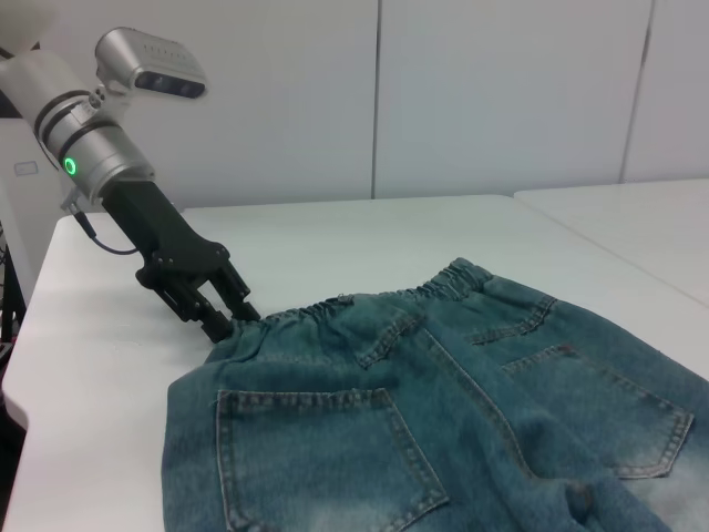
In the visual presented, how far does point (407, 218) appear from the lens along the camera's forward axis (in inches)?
32.61

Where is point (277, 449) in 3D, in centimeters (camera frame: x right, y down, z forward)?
(-5.0, 10.7, 39.6)

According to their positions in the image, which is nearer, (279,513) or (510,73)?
(279,513)

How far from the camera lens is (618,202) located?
0.915 meters

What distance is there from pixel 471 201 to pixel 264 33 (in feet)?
1.117

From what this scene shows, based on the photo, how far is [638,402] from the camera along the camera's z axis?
0.441 m

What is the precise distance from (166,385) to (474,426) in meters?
0.213

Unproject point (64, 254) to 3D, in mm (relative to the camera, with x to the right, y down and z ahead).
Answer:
(-303, -13, 689)

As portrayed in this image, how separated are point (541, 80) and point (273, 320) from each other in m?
0.558

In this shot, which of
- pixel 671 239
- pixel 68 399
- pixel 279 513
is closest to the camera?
pixel 279 513

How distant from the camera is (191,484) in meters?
0.367

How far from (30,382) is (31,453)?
0.083 metres

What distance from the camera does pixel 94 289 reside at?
0.610 m

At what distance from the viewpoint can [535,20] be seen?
850 mm

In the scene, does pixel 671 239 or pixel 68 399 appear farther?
pixel 671 239

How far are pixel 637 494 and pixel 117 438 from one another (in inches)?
11.91

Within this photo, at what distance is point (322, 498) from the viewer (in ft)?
1.185

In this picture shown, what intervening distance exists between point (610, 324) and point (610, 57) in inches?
20.64

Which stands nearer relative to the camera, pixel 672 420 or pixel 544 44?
pixel 672 420

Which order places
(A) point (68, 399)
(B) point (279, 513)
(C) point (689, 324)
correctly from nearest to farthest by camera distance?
(B) point (279, 513) → (A) point (68, 399) → (C) point (689, 324)

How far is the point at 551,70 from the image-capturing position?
0.885 meters

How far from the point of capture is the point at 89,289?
2.000ft

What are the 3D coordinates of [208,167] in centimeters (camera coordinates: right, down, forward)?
(-19.0, -12.4, 83.4)
